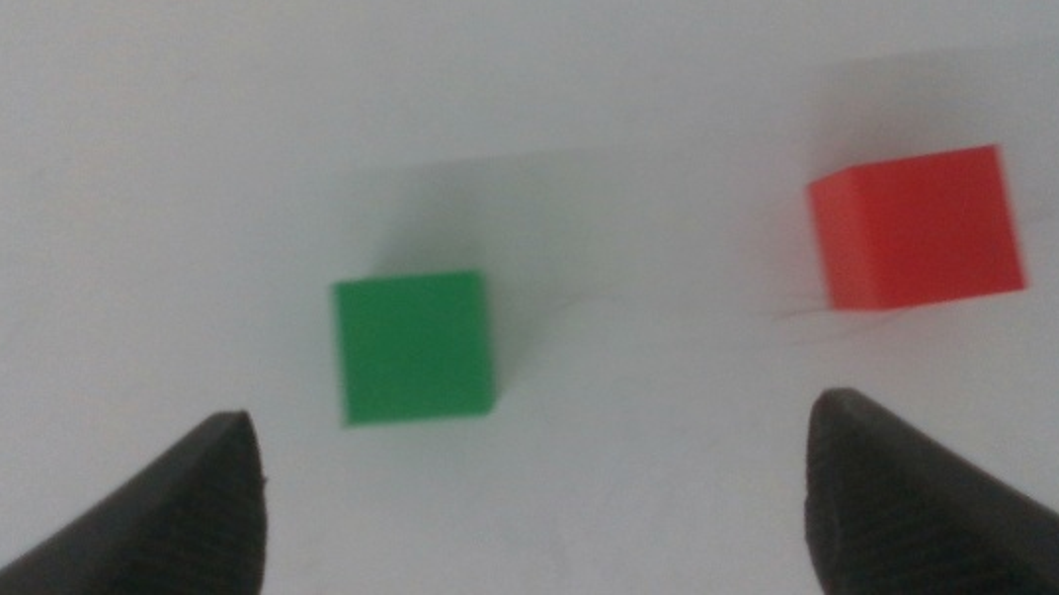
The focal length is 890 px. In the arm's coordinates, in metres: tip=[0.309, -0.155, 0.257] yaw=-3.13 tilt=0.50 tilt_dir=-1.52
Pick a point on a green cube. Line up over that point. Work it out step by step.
Green cube: at (413, 348)
Spot straight below the gripper: (553, 384)
Offset right in the picture ≈ -0.045 m
Offset up in the picture ≈ 0.016 m
Picture right, in the arm's axes = (cos(yaw), sin(yaw)) = (cos(-3.13), sin(-3.13)) = (-1.000, -0.012)
Picture up, in the arm's axes = (-sin(yaw), cos(yaw)) = (0.012, -1.000)
Move = offset right × picture right + offset up × picture up = -0.045 × (-1.000, -0.012) + 0.016 × (0.012, -1.000) = (0.045, -0.015) m
New position = tip + move = (0.309, -0.155) + (0.045, -0.015) = (0.354, -0.170) m
Length of the move = √(0.045² + (-0.015)²) = 0.047 m
Lined up to begin with (within 0.02 m)? 0.047 ≥ 0.02, so no
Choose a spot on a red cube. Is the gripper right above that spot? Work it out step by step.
Red cube: at (915, 226)
Spot straight below the gripper: (553, 384)
Offset right in the picture ≈ 0.115 m
Offset up in the picture ≈ 0.046 m
Picture right, in the arm's axes = (cos(yaw), sin(yaw)) = (cos(-3.13), sin(-3.13)) = (-1.000, -0.012)
Picture up, in the arm's axes = (-sin(yaw), cos(yaw)) = (0.012, -1.000)
Move = offset right × picture right + offset up × picture up = 0.115 × (-1.000, -0.012) + 0.046 × (0.012, -1.000) = (-0.114, -0.047) m
New position = tip + move = (0.309, -0.155) + (-0.114, -0.047) = (0.195, -0.202) m
Length of the move = √((-0.114)² + (-0.047)²) = 0.123 m
Lined up (within 0.02 m)? 0.123 ≥ 0.02, so no
